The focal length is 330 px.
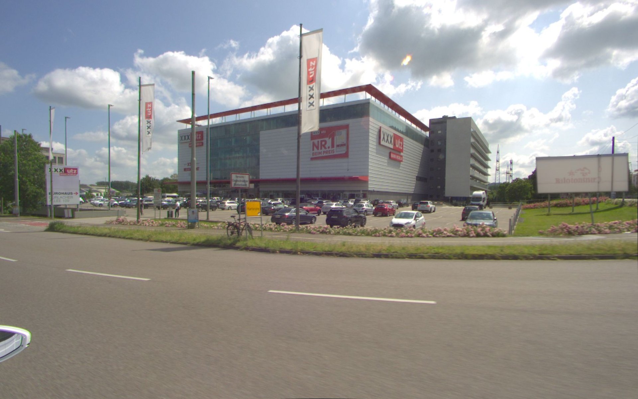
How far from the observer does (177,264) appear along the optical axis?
8774 millimetres

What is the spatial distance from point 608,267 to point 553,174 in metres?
43.2

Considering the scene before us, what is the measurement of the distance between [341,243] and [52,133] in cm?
3746

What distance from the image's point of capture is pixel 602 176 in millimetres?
40286

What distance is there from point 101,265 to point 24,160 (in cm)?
4583

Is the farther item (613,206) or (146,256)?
(613,206)

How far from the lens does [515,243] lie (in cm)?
1064

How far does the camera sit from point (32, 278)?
6.81 meters

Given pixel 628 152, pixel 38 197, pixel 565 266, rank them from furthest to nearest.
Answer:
pixel 38 197
pixel 628 152
pixel 565 266

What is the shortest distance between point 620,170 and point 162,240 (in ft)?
165

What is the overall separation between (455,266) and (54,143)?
39887 millimetres

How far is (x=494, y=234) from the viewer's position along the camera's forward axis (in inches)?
545

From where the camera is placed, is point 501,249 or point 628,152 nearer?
point 501,249

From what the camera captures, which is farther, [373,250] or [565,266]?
[373,250]

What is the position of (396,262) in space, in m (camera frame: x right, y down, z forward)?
(2.11, 1.49, 8.87)

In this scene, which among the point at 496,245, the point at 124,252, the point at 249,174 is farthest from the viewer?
the point at 249,174

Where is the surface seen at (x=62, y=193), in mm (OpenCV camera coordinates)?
(-28420, -1337, 36068)

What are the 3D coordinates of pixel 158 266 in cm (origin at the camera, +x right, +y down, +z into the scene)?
(-413, 150, 834)

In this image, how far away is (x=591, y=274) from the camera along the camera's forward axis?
6.97 m

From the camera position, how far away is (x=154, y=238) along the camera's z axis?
15596 mm

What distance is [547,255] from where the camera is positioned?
902cm

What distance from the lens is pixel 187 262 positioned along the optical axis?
917 centimetres

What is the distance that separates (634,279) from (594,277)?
26.0 inches
